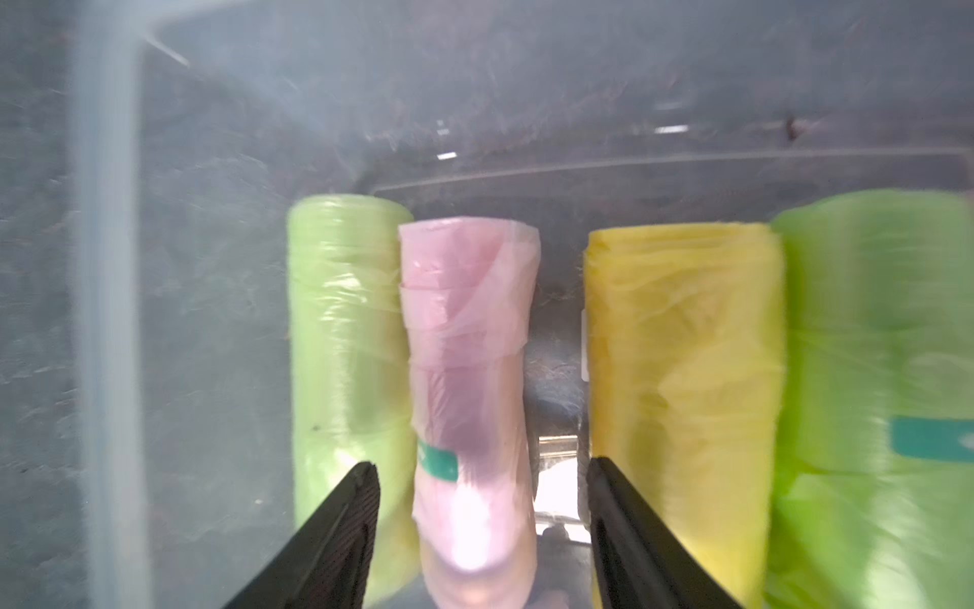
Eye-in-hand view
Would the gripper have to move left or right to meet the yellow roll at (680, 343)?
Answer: right
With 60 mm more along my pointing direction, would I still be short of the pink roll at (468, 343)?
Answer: No
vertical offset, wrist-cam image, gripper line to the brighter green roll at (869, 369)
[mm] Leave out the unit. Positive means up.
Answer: 28
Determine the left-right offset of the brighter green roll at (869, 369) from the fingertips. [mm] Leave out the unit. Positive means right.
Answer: 109
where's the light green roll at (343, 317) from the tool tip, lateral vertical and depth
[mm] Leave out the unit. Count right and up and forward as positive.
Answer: -50, 26, 44
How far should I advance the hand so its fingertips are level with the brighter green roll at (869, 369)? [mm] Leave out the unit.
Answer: 15
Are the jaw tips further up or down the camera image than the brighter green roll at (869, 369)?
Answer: Down
